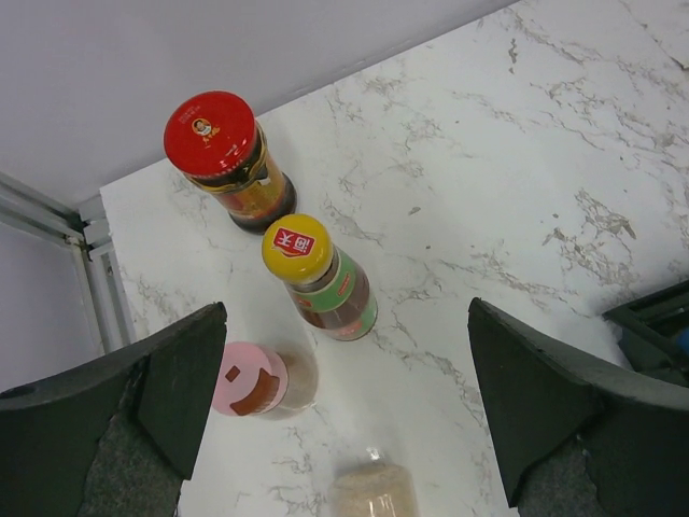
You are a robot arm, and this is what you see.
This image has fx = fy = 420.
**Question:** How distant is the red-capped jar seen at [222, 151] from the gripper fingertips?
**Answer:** roughly 182 millimeters

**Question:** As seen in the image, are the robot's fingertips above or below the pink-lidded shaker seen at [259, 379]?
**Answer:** The robot's fingertips appear above the pink-lidded shaker seen at [259, 379] in the image.

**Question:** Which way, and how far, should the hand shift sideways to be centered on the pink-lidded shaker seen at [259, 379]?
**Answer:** Roughly 55 millimeters left.

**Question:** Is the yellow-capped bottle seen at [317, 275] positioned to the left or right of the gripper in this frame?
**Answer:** The answer is left.

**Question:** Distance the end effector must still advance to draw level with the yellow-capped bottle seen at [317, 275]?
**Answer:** About 43 millimeters.

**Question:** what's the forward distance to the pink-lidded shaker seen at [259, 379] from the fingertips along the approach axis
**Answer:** Close to 30 millimeters.

